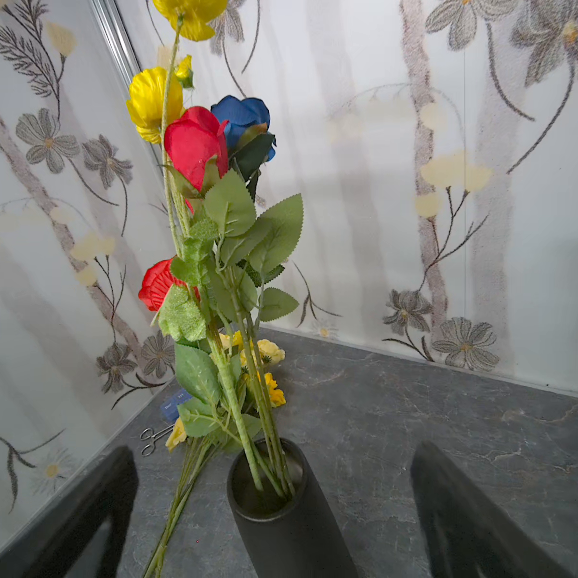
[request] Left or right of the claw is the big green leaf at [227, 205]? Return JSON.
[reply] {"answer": "left"}
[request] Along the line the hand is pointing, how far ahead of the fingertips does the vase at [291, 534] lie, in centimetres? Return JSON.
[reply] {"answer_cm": 8.3}
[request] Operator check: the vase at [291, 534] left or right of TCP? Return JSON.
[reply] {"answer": "right"}
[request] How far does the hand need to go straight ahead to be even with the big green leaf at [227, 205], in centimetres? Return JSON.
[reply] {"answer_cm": 15.0}
